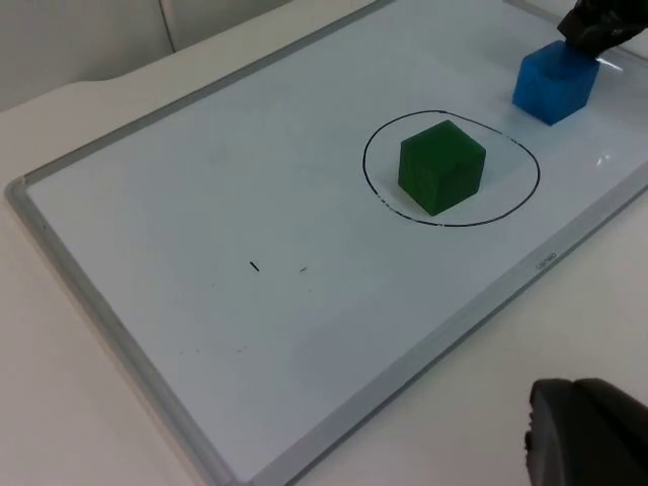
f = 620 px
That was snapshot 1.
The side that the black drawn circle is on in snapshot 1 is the right.
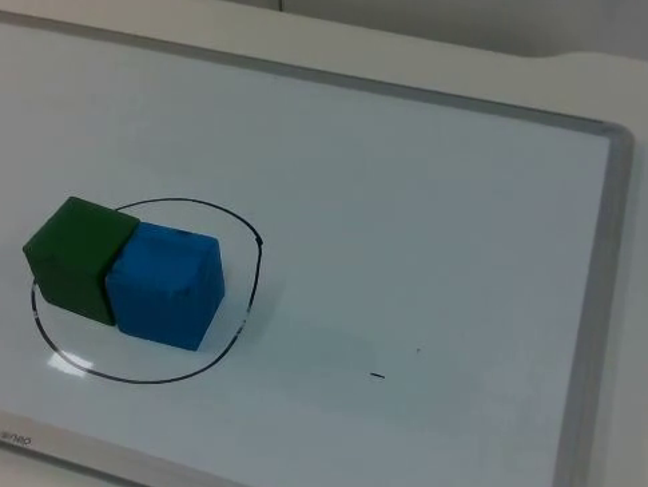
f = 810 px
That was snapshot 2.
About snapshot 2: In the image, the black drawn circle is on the left.
